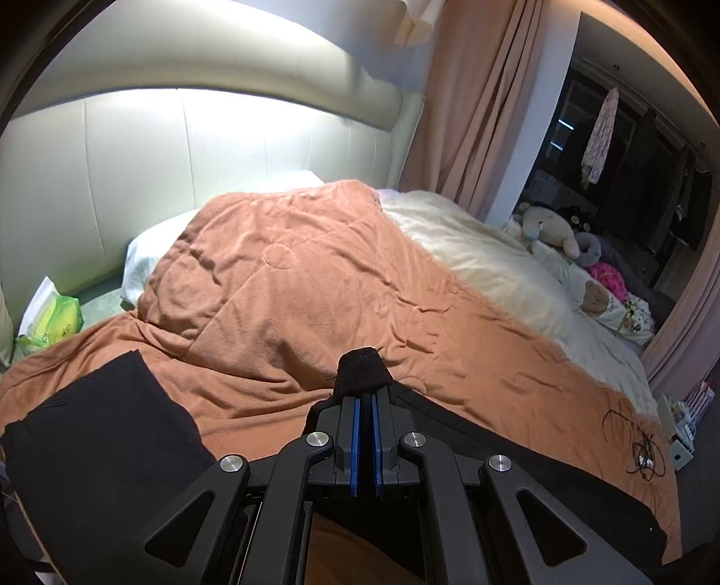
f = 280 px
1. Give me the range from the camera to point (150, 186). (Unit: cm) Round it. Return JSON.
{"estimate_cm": 37}
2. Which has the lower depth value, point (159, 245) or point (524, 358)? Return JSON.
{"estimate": "point (159, 245)"}
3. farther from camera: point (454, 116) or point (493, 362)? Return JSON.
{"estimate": "point (454, 116)"}
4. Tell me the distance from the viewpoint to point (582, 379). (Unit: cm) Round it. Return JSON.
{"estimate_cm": 61}
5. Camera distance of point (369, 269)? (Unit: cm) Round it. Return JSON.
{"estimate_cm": 56}
